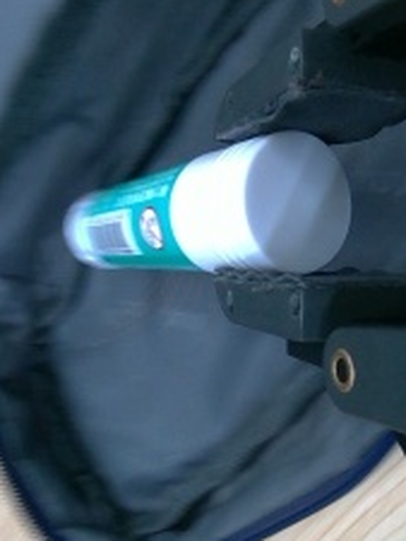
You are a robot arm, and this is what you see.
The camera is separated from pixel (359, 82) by 74 millimeters.
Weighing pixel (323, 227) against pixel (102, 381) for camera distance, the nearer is pixel (323, 227).
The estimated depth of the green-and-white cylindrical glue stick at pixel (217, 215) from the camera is 93 millimeters.
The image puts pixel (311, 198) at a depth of 90 millimeters.
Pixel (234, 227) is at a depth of 91 millimeters.
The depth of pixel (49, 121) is 164 millimeters.
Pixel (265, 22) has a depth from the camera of 150 millimeters.
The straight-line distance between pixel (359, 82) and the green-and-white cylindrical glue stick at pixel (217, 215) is 33 millimeters.
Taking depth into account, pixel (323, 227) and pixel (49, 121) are 108 millimeters apart.
